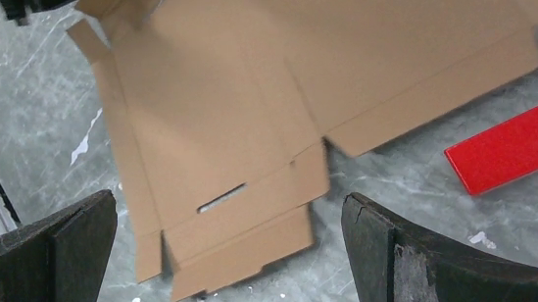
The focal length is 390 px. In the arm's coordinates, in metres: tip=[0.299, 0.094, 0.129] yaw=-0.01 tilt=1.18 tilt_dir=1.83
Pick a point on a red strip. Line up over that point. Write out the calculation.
Red strip: at (509, 150)
Where the gripper would land: (340, 213)
Error right in the image ≈ 0.095 m
Error up in the image ≈ 0.028 m
Image right, in the arm's axes = (cos(yaw), sin(yaw)) = (cos(-0.01), sin(-0.01)) = (1.000, -0.010)
Image up, in the arm's axes = (-sin(yaw), cos(yaw)) = (0.010, 1.000)
Move = error right · image right + error up · image up = 0.095 · (1.000, -0.010) + 0.028 · (0.010, 1.000) = (0.095, 0.027) m
Goal = tip + move = (0.299, 0.094) + (0.095, 0.027) = (0.394, 0.121) m
Length of the move = √(0.095² + 0.027²) = 0.099 m
Already lined up (within 0.02 m)? 0.099 ≥ 0.02, so no
